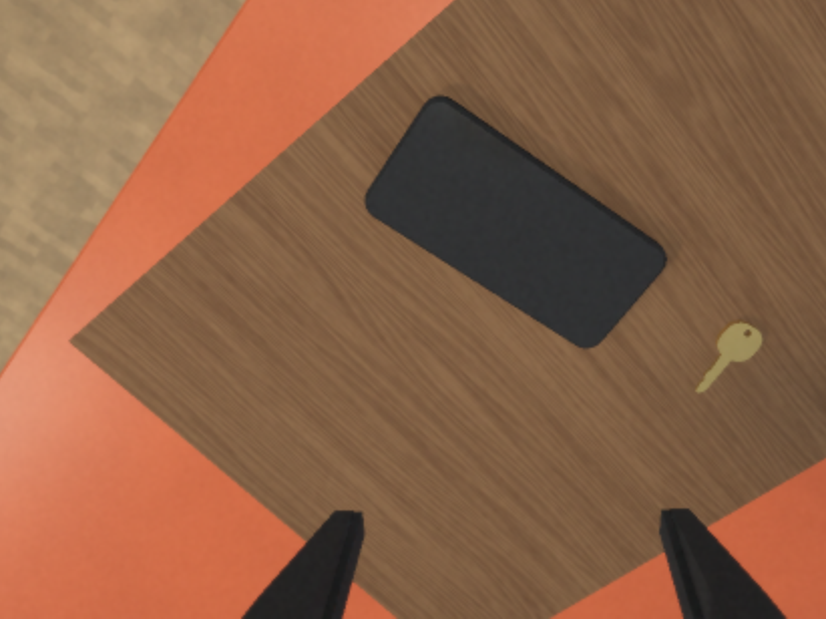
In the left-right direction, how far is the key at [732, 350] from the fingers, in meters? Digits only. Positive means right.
+0.118
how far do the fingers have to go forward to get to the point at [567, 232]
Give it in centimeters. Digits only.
18.9
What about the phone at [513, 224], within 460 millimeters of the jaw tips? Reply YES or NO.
YES.
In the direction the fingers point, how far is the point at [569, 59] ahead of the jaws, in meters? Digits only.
0.196
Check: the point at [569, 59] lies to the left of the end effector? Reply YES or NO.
NO.
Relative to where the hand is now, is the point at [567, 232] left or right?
right
